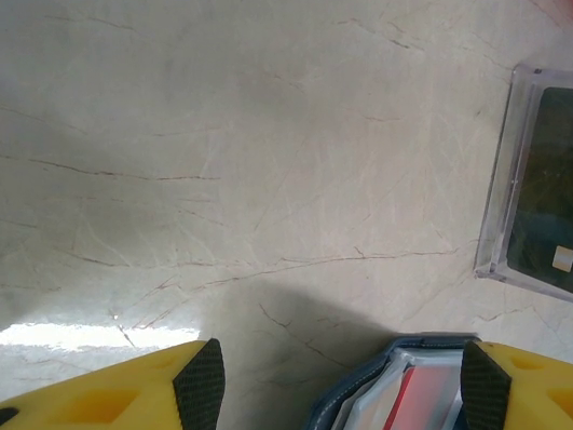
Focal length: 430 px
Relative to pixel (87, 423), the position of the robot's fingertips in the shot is higher.
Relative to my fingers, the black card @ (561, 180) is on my right.
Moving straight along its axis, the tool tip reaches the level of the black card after 0.11 metres.
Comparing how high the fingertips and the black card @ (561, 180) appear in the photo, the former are lower.
